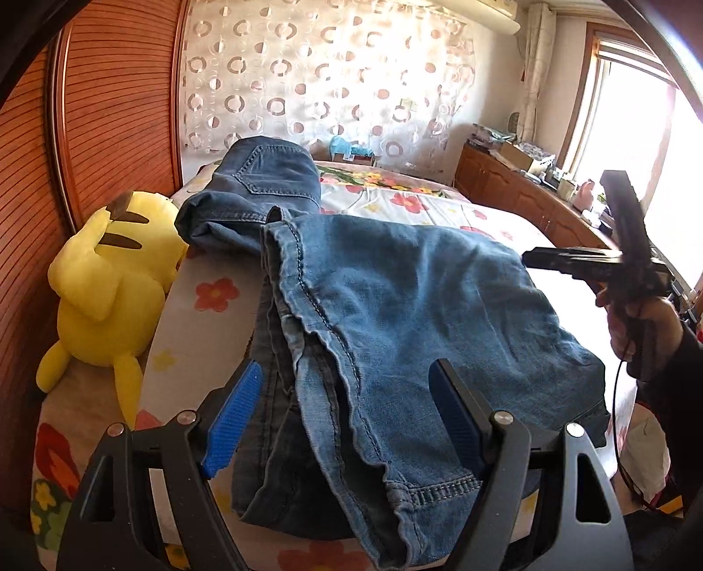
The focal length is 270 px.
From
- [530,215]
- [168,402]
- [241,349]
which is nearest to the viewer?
[168,402]

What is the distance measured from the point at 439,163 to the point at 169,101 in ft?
6.208

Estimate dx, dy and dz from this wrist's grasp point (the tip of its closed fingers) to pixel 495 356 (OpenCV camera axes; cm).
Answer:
(10.4, 0.6, 3.5)

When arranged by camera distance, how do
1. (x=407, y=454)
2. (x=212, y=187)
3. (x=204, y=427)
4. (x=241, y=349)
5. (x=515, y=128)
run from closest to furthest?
1. (x=204, y=427)
2. (x=407, y=454)
3. (x=241, y=349)
4. (x=212, y=187)
5. (x=515, y=128)

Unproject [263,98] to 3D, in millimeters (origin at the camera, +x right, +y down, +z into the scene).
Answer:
(-546, -1326, 1405)

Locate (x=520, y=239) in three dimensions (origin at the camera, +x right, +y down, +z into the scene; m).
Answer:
(0.324, -0.108, 0.424)

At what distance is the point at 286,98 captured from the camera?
1.437m

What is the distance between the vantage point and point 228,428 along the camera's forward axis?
7.5 centimetres

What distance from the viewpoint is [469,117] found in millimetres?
1639

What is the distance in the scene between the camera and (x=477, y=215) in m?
0.450

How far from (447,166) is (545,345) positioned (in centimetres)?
216.6

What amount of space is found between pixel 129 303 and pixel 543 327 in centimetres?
51.9

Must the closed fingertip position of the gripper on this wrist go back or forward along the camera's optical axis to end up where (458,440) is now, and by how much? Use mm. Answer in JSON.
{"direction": "back", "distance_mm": 57}

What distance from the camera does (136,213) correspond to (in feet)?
1.262

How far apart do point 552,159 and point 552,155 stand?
30 millimetres

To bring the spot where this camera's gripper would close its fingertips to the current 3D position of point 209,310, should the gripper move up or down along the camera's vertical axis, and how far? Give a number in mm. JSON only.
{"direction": "up", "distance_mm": 24}

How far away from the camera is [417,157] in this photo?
184.7 centimetres

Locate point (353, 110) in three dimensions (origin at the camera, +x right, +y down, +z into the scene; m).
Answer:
(0.060, -1.303, 1.575)

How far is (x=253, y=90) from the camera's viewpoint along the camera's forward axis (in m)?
1.349

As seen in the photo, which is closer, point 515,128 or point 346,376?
point 346,376

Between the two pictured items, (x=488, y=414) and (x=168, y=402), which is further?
(x=168, y=402)

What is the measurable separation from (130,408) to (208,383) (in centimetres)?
26.2

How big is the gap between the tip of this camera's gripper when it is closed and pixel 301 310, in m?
0.037

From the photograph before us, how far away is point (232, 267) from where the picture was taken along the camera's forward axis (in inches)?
9.63

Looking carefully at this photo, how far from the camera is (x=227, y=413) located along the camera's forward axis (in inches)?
3.00

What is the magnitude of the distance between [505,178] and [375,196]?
5.201 ft

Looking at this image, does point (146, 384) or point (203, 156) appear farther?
point (203, 156)
